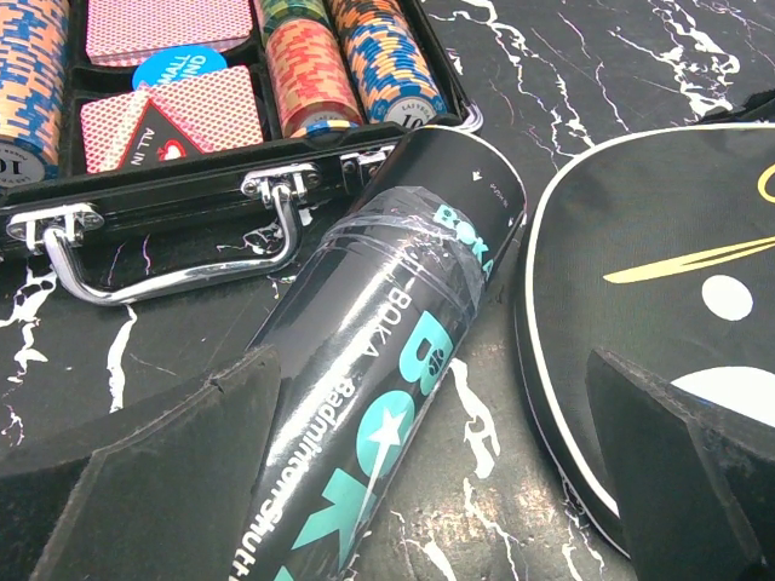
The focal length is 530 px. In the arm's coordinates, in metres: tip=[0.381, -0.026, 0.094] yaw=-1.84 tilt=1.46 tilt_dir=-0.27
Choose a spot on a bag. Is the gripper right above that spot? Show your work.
Bag: pixel (742, 260)
Going straight down, the gripper lands at: (428, 399)
Offset right in the picture ~ 0.136 m
Offset up in the picture ~ 0.071 m
Picture right, in the arm's axes = (cos(yaw), sin(yaw)) = (cos(-1.84), sin(-1.84)) = (-0.266, -0.964)
Picture up, in the arm's axes = (-sin(yaw), cos(yaw)) = (0.964, -0.266)
Move = offset right * picture right + offset up * picture up = 0.136 * (-0.266, -0.964) + 0.071 * (0.964, -0.266) = (0.032, -0.150) m
Target = tip + move = (0.381, -0.026) + (0.032, -0.150) = (0.413, -0.176) m
Length of the move = sqrt(0.032**2 + (-0.150)**2) = 0.153 m
Lined up (within 0.02 m)? 0.153 >= 0.02, so no
